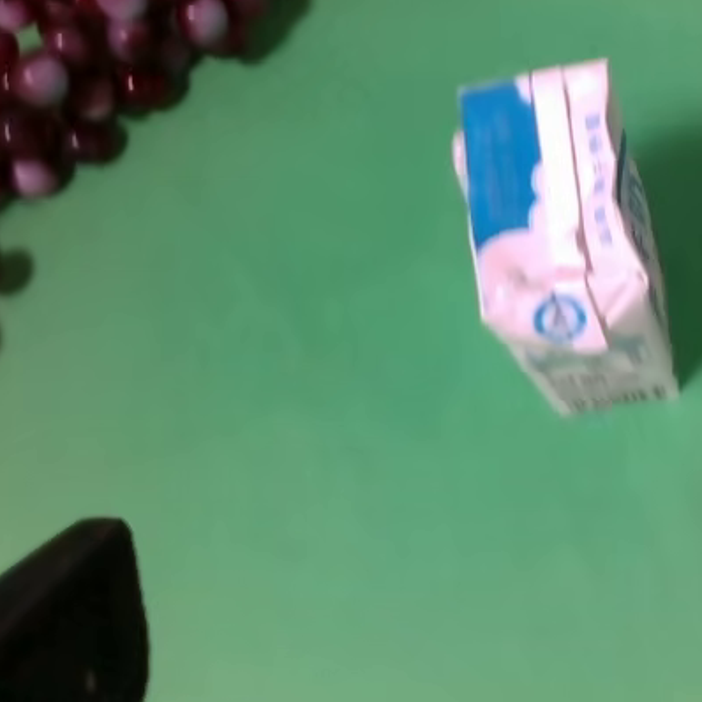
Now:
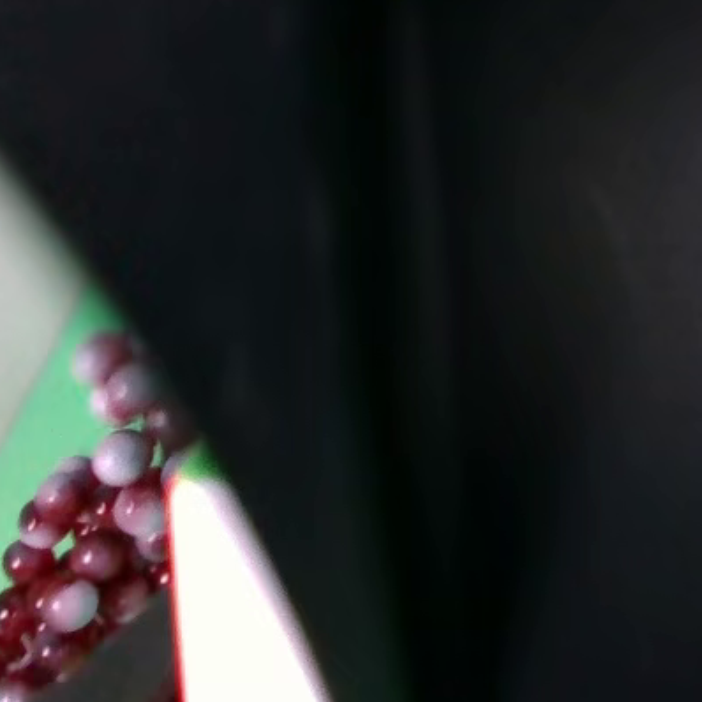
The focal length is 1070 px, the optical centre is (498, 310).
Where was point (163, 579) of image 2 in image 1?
[128, 83]
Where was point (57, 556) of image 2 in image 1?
[21, 44]
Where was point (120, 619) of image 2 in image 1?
[86, 114]
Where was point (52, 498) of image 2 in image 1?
out of view
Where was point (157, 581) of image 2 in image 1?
[123, 84]
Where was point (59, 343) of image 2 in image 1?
out of view
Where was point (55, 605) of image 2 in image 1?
[28, 76]
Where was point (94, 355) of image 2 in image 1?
out of view
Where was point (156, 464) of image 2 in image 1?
out of view
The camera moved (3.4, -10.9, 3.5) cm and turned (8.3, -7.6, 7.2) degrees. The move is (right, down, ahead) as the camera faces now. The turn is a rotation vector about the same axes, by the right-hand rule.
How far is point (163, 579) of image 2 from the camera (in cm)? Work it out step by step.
Same point in image 1: (128, 83)
Lens distortion: small
With the camera's turn undone = (128, 83) rotated by (-8.3, 7.6, -7.2) degrees = (271, 283)
Shift in y = 283 - 579 = -296 px
Pixels from centre = 283 - 310 = -27 px
Depth = (focal length · move down - pixels from centre · move ahead) / shift = (1070 · (-10.9) - (-27) · 3.5) / (-296) = (-11663 - (-94.5)) / (-296) = -11568.5 / (-296) = 39.1 cm
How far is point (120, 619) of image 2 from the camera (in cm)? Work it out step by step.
Same point in image 1: (86, 114)
Lens distortion: small
With the camera's turn undone = (86, 114) rotated by (-8.3, 7.6, -7.2) degrees = (235, 317)
Shift in y = 317 - 619 = -302 px
Pixels from centre = 317 - 310 = 7 px
Depth = (focal length · move down - pixels from centre · move ahead) / shift = (1070 · (-10.9) - 7 · 3.5) / (-302) = (-11663 - 24.5) / (-302) = -11687.5 / (-302) = 38.7 cm
